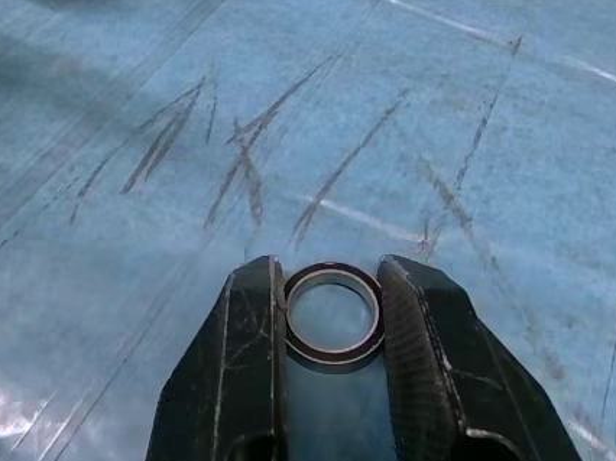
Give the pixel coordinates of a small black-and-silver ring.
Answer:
[328, 314]

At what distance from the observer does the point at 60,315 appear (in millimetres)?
100

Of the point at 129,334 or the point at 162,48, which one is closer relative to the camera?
the point at 129,334

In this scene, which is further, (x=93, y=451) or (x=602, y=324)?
(x=602, y=324)

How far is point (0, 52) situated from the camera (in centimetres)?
13.7

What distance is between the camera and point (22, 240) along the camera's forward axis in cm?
10.7

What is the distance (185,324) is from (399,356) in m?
0.04

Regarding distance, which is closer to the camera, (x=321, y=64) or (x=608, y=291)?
(x=608, y=291)

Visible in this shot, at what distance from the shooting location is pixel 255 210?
0.12 meters

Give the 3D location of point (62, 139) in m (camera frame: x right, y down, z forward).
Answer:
(-0.055, -0.020, 0.123)

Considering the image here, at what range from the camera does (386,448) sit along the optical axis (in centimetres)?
9.1

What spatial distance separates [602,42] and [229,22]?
101 mm

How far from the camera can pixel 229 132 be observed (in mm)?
129

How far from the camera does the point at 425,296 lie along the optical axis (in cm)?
8.1

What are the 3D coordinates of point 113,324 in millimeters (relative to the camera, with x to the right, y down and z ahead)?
(-35, 17, 100)

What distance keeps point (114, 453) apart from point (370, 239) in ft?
0.20

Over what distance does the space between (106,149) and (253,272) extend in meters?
0.06

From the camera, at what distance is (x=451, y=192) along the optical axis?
12.4 centimetres
